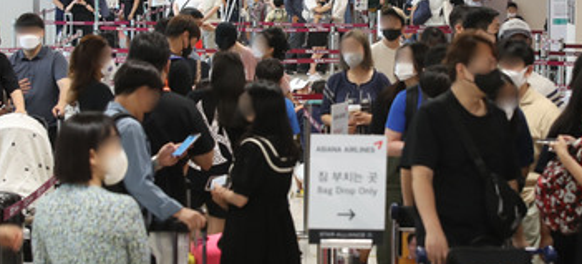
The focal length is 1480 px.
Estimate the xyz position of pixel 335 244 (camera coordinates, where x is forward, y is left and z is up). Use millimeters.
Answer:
(6356, -193, -486)

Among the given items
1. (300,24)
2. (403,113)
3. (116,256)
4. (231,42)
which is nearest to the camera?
(116,256)

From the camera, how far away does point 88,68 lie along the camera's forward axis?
815 cm

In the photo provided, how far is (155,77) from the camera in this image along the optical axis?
7091 millimetres

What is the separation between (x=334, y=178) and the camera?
21.1ft

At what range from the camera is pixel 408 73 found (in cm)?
930

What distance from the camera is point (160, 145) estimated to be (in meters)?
7.54

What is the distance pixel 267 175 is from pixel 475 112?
1.06m

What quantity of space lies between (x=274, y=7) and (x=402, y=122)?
71.6ft

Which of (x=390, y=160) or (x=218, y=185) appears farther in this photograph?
(x=390, y=160)

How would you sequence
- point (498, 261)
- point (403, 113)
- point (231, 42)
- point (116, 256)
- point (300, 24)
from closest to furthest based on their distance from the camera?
point (116, 256) < point (498, 261) < point (403, 113) < point (231, 42) < point (300, 24)

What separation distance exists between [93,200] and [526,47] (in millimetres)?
4183

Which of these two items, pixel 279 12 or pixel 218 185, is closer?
pixel 218 185

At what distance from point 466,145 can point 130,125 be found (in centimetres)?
153

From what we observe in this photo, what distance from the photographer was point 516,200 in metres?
6.58

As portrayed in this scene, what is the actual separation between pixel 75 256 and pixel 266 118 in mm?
1961

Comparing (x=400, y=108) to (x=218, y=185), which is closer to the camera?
(x=218, y=185)

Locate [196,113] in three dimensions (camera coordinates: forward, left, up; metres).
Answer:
(7.64, 0.49, 0.09)

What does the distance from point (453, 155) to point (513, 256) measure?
53cm

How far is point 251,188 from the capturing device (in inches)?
276

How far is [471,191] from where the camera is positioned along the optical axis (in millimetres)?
6588

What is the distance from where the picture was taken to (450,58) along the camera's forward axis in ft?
21.9

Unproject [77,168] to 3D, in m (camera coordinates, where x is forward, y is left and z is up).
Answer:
(5.39, 0.78, -0.13)
